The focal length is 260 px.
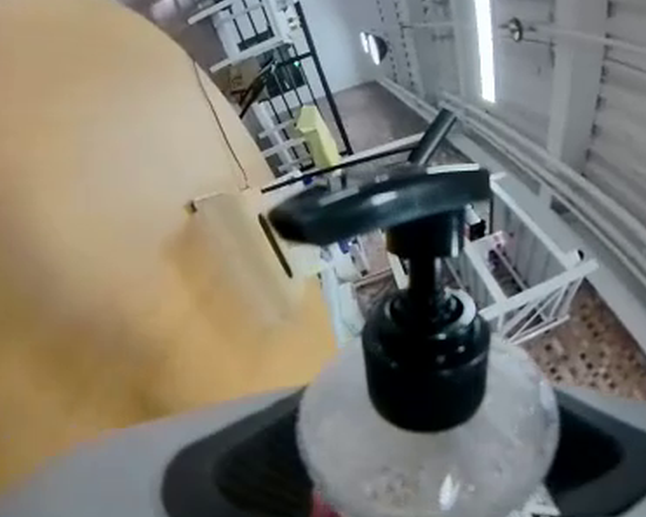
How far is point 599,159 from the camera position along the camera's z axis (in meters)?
1.27

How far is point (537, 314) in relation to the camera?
128.4cm

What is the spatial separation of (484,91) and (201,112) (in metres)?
2.39

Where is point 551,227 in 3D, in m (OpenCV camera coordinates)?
(1.954, -0.288, 1.700)

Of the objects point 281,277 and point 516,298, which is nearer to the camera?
point 281,277

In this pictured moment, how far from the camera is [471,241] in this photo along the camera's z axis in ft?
4.63

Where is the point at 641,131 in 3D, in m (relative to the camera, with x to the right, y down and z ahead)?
(2.013, -0.910, 0.783)

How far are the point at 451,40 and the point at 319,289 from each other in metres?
3.77

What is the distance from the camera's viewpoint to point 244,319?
0.47m

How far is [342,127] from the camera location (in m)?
3.24

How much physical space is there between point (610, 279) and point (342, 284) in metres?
1.99

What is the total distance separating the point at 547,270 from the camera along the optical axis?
3.645 feet

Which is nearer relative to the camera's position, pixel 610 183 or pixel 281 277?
pixel 281 277

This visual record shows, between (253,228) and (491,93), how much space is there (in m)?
2.40

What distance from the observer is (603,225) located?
113.2 centimetres

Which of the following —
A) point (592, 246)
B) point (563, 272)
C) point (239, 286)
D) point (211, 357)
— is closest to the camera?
point (211, 357)

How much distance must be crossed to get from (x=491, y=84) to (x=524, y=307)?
6.305ft

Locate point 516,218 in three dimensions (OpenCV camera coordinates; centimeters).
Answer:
(116.6, -25.8, 130.3)

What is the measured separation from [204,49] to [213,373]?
3131 millimetres

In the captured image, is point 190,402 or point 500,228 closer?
point 190,402

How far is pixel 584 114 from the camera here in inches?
45.13

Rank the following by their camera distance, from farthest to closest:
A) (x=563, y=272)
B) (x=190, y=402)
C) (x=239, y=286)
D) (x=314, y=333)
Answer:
1. (x=563, y=272)
2. (x=314, y=333)
3. (x=239, y=286)
4. (x=190, y=402)

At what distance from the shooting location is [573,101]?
3.645ft
